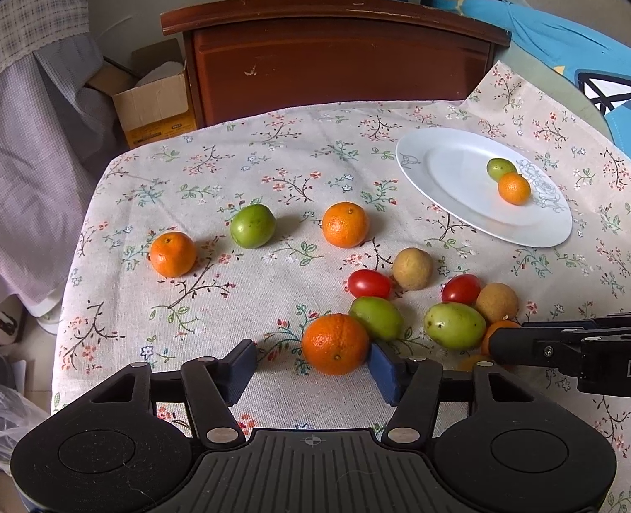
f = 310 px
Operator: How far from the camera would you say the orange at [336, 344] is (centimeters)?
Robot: About 14.2 cm
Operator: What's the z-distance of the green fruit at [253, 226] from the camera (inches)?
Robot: About 8.0 in
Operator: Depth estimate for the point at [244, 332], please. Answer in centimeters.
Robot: About 17.3 cm
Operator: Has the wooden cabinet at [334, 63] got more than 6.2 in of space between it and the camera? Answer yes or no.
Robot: Yes
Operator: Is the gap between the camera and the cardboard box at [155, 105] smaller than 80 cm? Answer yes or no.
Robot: Yes
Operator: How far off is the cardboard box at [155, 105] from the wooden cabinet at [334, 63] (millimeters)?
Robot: About 286 mm
